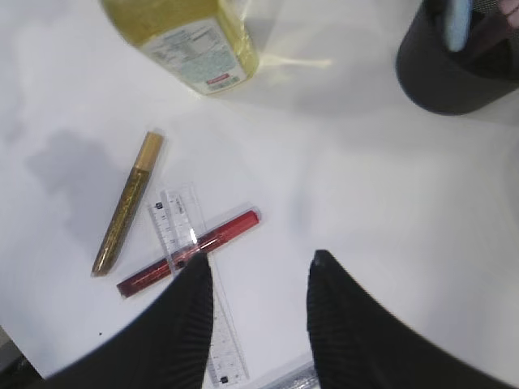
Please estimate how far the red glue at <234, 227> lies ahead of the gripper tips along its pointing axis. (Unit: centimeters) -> That'd be 17.1 centimeters.
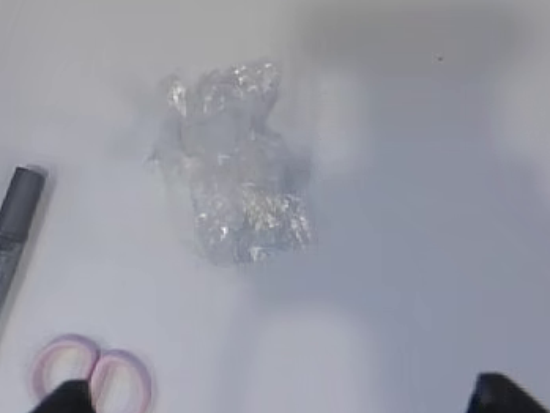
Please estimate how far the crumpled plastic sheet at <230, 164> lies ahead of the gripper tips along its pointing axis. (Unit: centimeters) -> That'd be 22.9 centimeters.
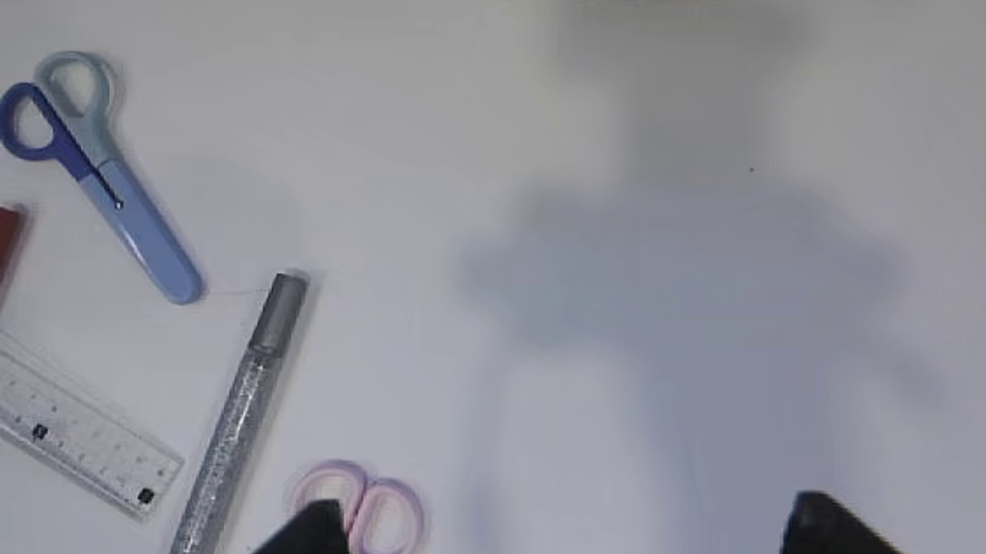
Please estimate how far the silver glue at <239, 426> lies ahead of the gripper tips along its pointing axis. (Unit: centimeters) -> That'd be 20.2 centimeters.
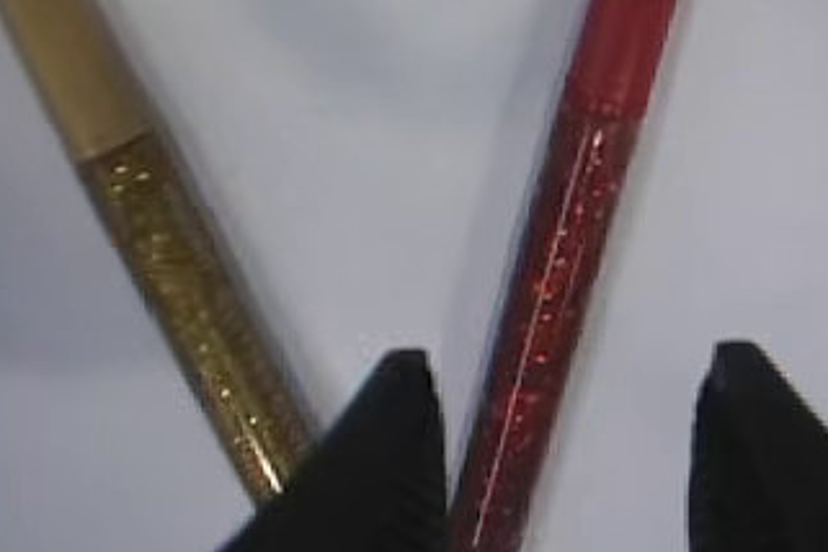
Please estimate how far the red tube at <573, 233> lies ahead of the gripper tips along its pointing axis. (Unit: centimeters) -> That'd be 7.8 centimeters.
